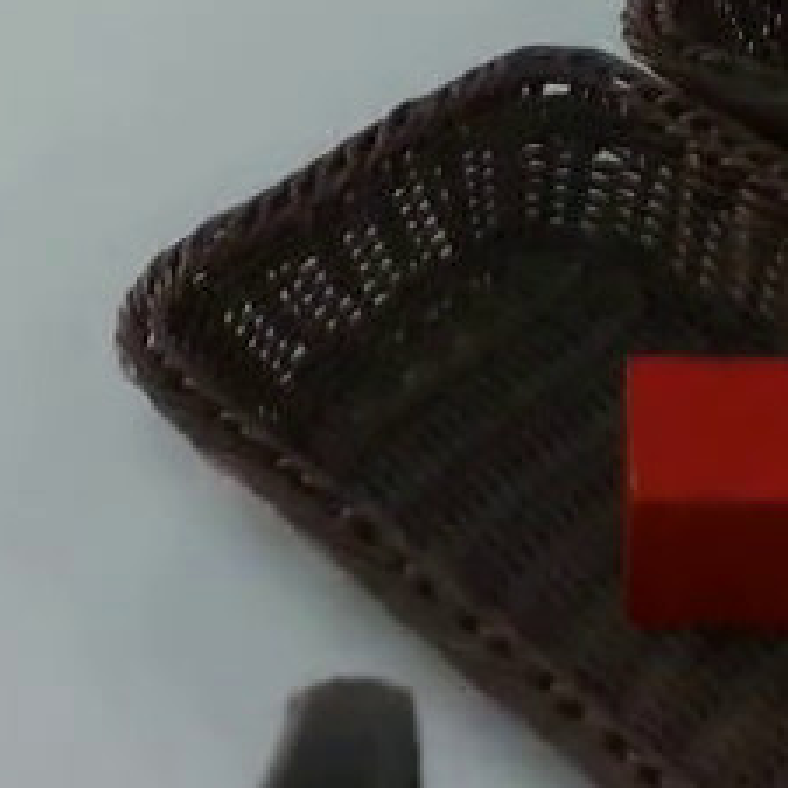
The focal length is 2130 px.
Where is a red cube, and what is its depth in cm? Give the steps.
Location: (730, 506)
Edge pixels: (728, 362), (728, 625)
Span in pixels = 625 - 362 = 263 px
Real span ≈ 6.8 cm
Depth = focal length * real span / span in pixels = 2130 * 6.8 / 263 = 55.1 cm
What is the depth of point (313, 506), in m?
0.53
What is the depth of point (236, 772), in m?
0.55
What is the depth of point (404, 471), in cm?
60.5
